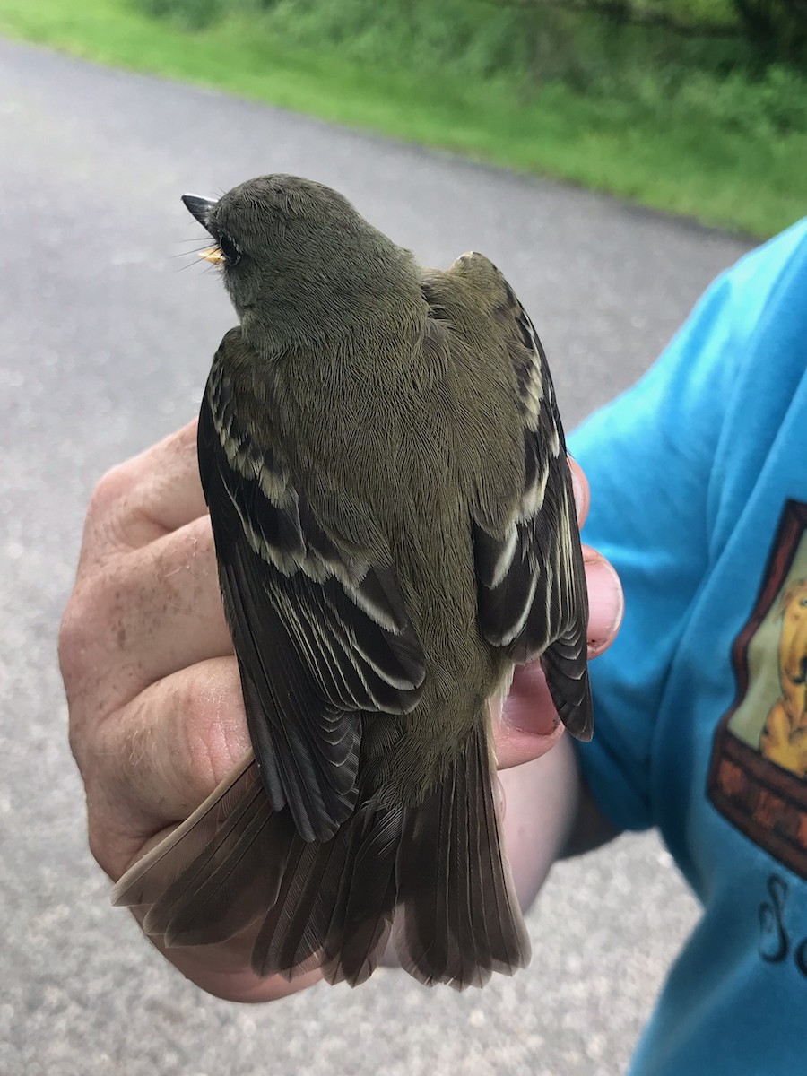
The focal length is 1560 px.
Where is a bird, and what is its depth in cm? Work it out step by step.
Location: (371, 599)
Endpoints: (359, 980), (377, 231)
Apparent size = √((377 − 359)² + (980 − 231)²) = 749 px
Actual size ≈ 10.8 cm
Distance = focal length × actual size / apparent size = 1560 × 10.8 / 749 = 22.5 cm
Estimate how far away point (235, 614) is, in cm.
23.1
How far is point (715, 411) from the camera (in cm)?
26.6
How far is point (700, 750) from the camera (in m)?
0.250
